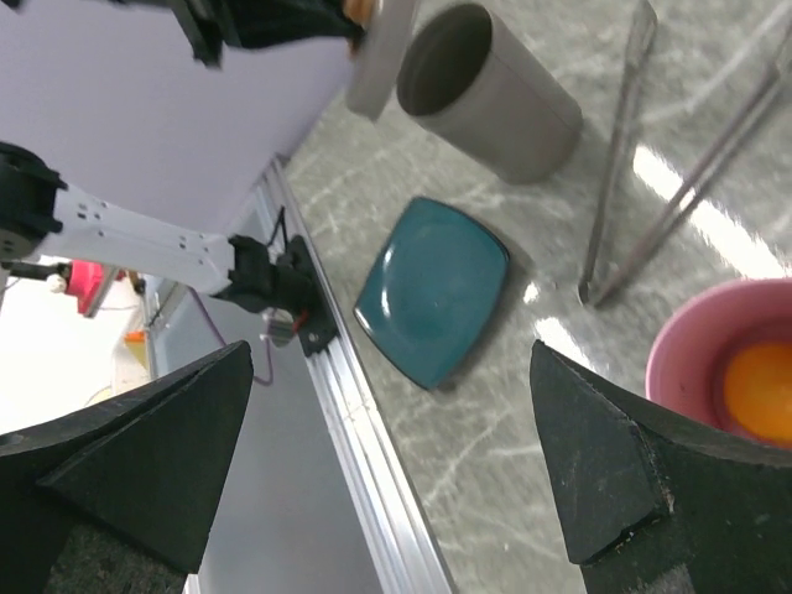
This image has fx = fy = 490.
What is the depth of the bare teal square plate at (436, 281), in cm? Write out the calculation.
Actual size ≈ 18.4 cm
Edge pixels: (391, 360), (472, 219)
Size in the image = √((472 − 391)² + (360 − 219)²) = 163 px
Distance from the camera = focal length × actual size ÷ size in the image = 490 × 18.4 ÷ 163 = 55.3 cm
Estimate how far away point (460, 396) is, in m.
0.512
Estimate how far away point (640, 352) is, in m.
0.399
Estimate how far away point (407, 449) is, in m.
0.548
